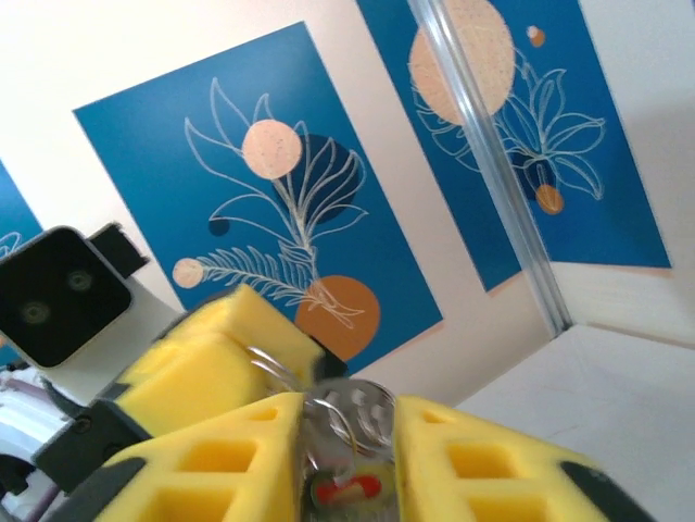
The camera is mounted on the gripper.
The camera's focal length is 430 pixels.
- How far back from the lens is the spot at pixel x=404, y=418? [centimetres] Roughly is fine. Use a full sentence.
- The spot at pixel x=404, y=418 has a depth from the camera of 8 cm.
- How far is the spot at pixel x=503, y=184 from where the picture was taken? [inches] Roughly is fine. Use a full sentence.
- In camera coordinates, the spot at pixel x=503, y=184 has a depth of 33 in.
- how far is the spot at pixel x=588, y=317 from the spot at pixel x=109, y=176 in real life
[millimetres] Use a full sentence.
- The real-world distance between the spot at pixel x=109, y=176 and the spot at pixel x=588, y=317 is approximately 909 mm.
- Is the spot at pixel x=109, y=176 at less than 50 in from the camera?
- Yes
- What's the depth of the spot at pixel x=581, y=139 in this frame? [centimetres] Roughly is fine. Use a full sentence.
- The distance between the lens and the spot at pixel x=581, y=139 is 66 cm.
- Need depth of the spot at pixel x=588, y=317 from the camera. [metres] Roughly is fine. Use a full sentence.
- The spot at pixel x=588, y=317 sits 0.84 m from the camera.
